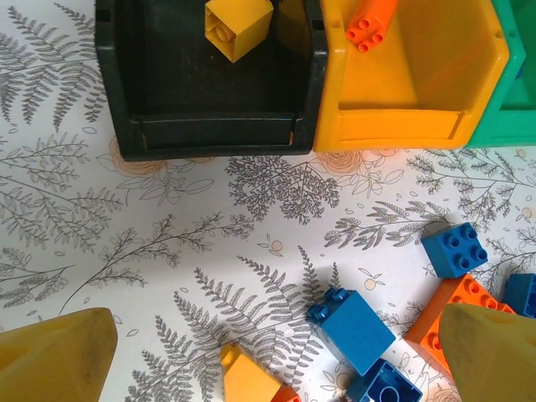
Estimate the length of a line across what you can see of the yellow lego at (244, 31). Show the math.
Real size ≈ 4.8 cm
Opposite edges: (205, 31), (268, 31)
Size in the image = 268 - 205 = 63 px
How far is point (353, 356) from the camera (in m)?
0.19
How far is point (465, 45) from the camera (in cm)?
22.4
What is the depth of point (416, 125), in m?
0.23
